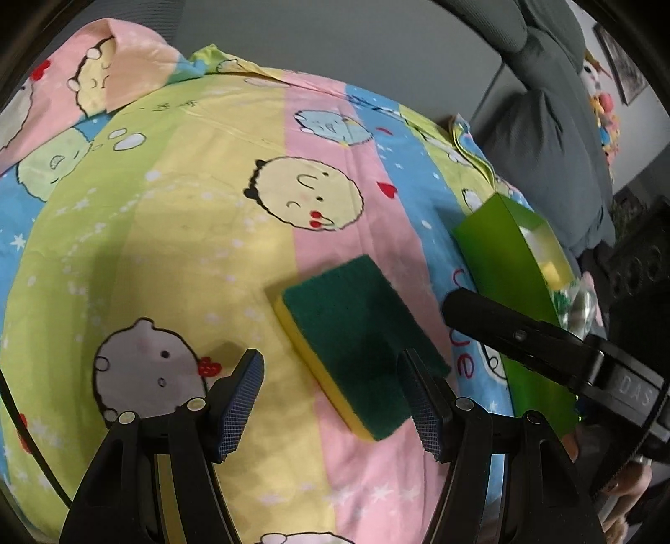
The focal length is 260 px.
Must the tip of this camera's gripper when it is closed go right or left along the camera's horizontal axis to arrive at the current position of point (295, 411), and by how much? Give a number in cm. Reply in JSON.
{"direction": "left", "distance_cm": 2.0}

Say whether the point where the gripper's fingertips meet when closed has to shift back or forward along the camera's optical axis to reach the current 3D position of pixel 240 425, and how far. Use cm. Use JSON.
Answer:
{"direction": "back", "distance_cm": 4.9}

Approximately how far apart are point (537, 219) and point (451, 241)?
0.182 m

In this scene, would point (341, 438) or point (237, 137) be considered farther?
point (237, 137)

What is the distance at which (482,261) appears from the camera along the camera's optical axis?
0.226m

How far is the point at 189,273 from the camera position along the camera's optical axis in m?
0.139

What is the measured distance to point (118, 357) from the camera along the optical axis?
3.91 inches

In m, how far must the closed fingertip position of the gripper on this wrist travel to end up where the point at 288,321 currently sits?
0.028

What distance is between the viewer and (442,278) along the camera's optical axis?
218 mm

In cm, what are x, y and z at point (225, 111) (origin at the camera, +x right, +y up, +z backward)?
(-12.4, 20.3, -23.1)

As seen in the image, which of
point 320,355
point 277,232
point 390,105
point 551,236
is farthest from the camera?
point 390,105

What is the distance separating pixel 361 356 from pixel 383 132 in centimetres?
34.7

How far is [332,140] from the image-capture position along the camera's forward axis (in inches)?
10.55

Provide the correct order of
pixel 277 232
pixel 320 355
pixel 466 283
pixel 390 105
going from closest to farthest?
pixel 320 355 < pixel 277 232 < pixel 466 283 < pixel 390 105

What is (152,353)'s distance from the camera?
110mm

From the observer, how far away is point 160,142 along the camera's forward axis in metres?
0.176

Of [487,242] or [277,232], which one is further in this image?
[487,242]

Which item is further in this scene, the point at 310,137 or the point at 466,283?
the point at 310,137

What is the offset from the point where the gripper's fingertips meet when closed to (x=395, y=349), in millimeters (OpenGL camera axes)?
(34, 1, -3)

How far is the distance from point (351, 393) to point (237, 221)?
0.132 metres

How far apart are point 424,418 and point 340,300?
0.076m

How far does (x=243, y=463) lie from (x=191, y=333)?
7.5cm

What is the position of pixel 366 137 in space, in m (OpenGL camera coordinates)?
(0.045, 0.200, -0.303)

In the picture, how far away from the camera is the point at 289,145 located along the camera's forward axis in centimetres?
23.3

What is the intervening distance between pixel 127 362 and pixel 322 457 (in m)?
0.118

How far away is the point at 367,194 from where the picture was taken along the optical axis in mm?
236

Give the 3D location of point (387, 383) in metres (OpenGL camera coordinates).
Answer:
(0.028, -0.049, -0.123)
